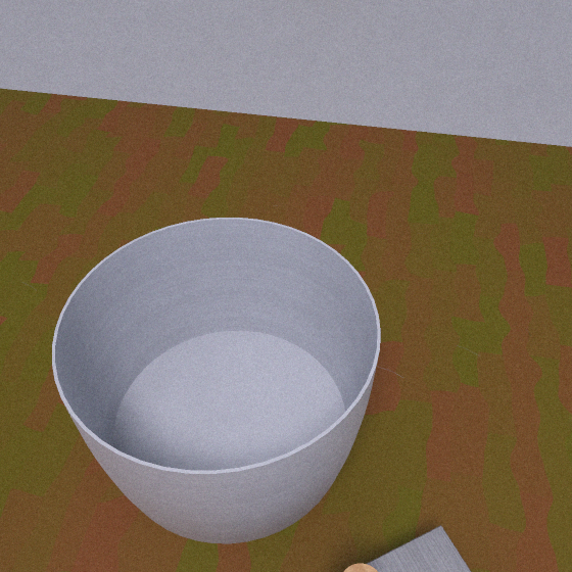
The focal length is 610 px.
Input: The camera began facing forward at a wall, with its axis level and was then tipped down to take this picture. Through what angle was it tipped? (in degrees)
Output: 47
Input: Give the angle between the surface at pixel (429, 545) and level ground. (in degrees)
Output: 0
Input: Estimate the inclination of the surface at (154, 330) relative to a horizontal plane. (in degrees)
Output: 82
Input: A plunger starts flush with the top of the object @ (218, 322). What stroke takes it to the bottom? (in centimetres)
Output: 8.6
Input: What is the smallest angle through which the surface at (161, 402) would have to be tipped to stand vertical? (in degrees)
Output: 90
